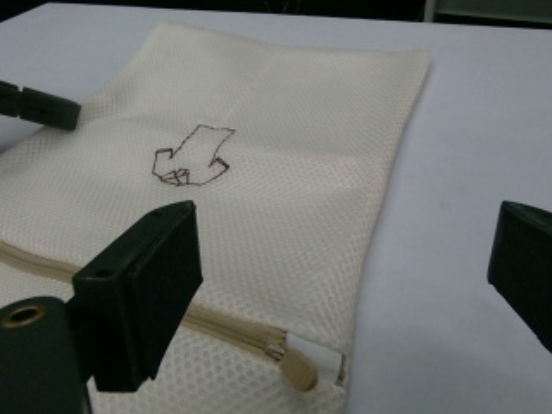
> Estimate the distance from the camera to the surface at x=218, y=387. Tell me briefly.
6.3 in or so.
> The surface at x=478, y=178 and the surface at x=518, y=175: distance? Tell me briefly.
approx 1.0 in
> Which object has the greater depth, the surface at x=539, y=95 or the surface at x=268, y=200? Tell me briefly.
The more distant is the surface at x=539, y=95.
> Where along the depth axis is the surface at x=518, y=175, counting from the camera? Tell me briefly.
Estimated at 8.8 in.
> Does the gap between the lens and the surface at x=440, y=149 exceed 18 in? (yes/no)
no
